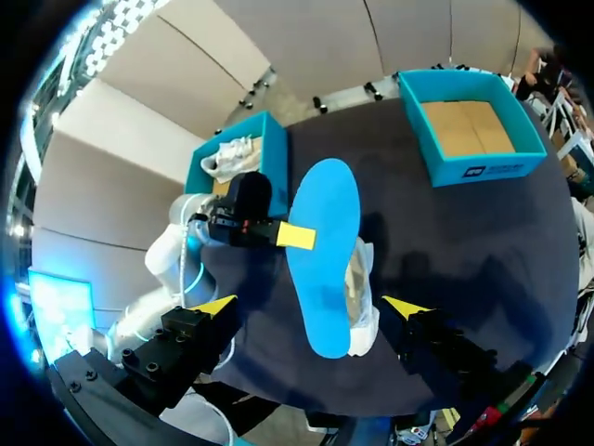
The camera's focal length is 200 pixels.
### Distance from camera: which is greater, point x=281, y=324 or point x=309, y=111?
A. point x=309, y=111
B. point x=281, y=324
A

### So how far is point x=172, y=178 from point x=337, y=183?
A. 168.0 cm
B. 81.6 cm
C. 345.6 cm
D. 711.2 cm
A

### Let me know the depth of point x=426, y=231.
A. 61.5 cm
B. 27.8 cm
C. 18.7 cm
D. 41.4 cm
D

